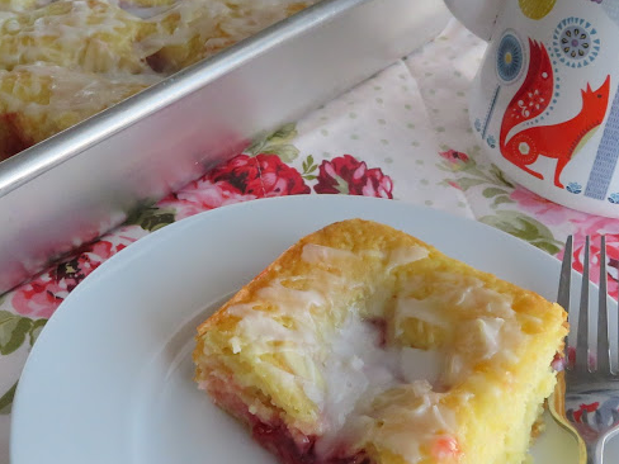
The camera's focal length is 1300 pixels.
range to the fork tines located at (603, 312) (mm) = 432
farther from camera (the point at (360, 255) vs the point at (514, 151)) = point at (514, 151)
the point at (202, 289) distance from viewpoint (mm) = 440
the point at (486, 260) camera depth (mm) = 456
